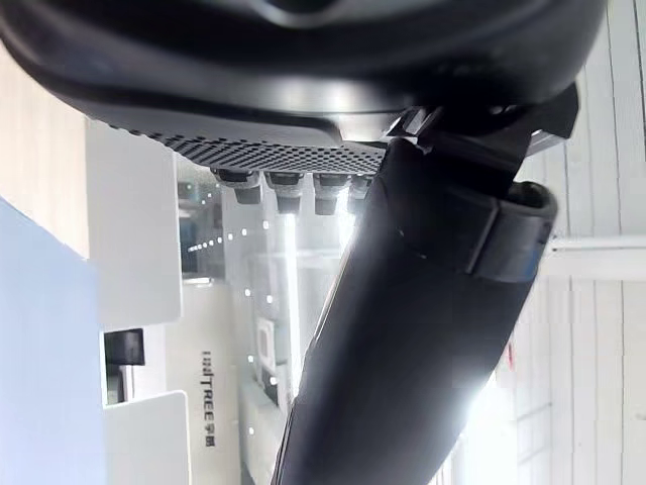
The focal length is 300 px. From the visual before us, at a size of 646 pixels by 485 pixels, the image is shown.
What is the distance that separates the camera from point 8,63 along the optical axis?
17.2 cm

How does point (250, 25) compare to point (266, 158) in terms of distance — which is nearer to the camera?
point (250, 25)

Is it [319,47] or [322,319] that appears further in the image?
[322,319]

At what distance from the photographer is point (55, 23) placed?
1.40 inches

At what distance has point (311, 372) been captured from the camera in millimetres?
61

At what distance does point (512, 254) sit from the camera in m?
0.047

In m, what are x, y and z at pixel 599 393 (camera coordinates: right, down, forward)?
(1.500, 0.770, 1.689)

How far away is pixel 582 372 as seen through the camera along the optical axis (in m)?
1.745

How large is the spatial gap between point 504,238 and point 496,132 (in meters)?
0.016

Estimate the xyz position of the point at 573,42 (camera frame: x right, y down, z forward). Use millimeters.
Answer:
(31, -28, 39)

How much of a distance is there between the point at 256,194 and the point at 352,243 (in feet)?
0.313

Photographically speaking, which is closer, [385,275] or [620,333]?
[385,275]

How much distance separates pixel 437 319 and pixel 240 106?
0.047 metres

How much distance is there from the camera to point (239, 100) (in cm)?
4.6

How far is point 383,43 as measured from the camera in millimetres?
37

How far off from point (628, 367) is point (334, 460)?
2278 mm

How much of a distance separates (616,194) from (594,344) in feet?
2.736

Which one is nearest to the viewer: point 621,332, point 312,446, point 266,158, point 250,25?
point 250,25

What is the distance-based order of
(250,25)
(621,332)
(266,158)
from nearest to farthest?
1. (250,25)
2. (266,158)
3. (621,332)

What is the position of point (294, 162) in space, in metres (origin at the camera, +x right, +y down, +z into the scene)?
(-0.012, -0.028, 0.087)

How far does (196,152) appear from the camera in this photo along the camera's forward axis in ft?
0.244

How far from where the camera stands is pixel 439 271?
48 millimetres
